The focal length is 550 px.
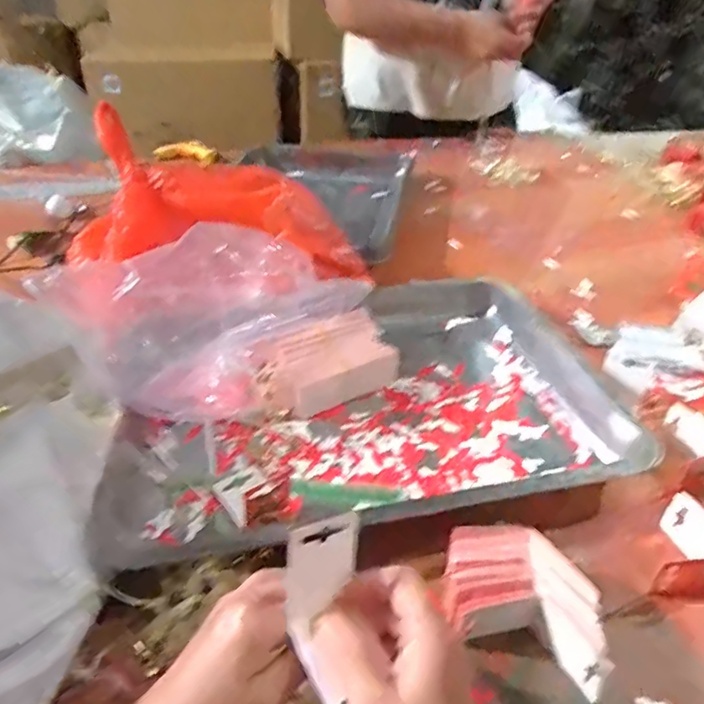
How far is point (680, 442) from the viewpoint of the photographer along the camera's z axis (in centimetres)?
54.7

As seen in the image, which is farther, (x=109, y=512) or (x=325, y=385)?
(x=325, y=385)

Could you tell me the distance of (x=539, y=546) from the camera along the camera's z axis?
41.5 cm

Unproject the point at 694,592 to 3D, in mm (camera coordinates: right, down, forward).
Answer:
(264, 186, 434)

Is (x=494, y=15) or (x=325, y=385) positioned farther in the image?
(x=494, y=15)

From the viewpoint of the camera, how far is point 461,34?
1.076 meters

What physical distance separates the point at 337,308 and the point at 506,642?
38.2 cm

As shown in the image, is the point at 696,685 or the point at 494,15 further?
the point at 494,15

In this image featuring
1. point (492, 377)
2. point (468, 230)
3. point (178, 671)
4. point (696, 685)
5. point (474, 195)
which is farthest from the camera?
point (474, 195)

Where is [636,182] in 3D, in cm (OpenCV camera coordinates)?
(53.6, -32.0, 106.3)

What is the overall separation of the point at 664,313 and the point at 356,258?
427 mm

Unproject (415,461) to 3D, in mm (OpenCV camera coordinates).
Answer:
(62, 107, 539)

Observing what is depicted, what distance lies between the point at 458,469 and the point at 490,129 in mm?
1040

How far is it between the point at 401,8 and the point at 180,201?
0.621m

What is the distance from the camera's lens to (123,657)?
383 mm

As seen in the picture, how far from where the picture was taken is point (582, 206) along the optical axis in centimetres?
101.2

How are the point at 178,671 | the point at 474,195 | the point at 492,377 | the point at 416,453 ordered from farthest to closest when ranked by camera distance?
the point at 474,195, the point at 492,377, the point at 416,453, the point at 178,671

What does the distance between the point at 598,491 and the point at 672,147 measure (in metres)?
1.034

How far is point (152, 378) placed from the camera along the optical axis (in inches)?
21.15

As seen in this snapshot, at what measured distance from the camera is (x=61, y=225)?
0.911m

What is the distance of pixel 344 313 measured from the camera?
2.134 feet

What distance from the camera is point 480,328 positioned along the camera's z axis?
703 mm

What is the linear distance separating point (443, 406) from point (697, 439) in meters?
0.242
